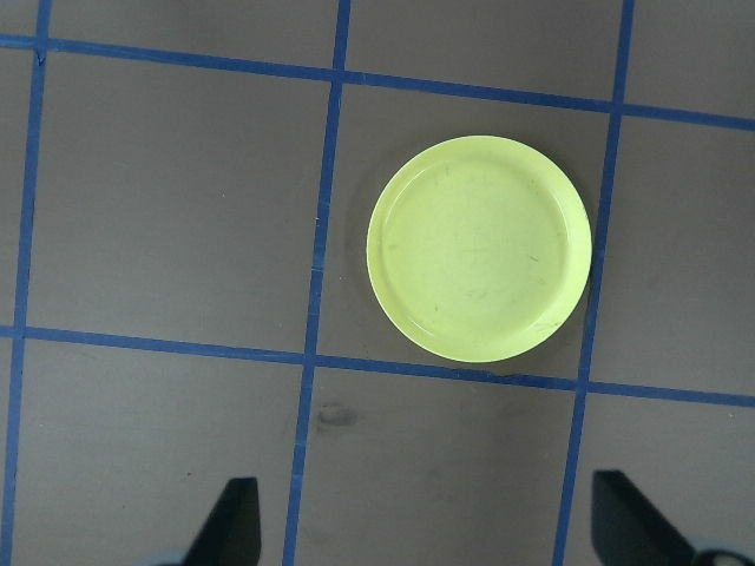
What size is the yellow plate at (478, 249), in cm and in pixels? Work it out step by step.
Actual size: about 18.6 cm
Edge pixels: (478, 136), (478, 362)
Apparent size = 362 - 136 = 226 px
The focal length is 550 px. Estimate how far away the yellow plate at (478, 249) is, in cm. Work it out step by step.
Depth = focal length * actual size / apparent size = 550 * 18.6 / 226 = 45.3 cm
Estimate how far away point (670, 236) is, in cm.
46.8
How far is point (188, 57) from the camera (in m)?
0.44
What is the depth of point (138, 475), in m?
0.47
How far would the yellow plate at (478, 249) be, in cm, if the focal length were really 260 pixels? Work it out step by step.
Depth = focal length * actual size / apparent size = 260 * 18.6 / 226 = 21.4 cm
